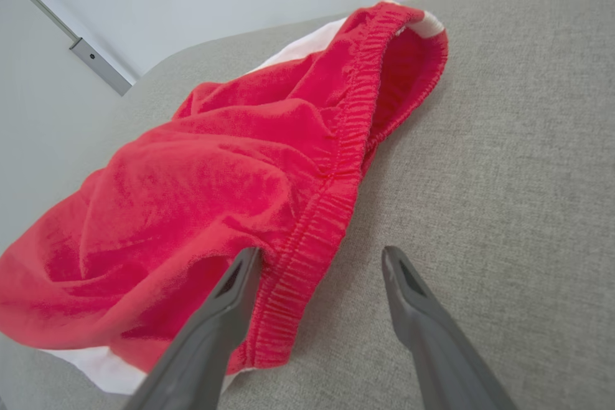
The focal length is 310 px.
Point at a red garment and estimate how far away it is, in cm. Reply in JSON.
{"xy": [193, 200], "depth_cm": 13.4}
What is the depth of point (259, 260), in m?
0.10
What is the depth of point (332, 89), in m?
0.15
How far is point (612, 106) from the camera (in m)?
0.12
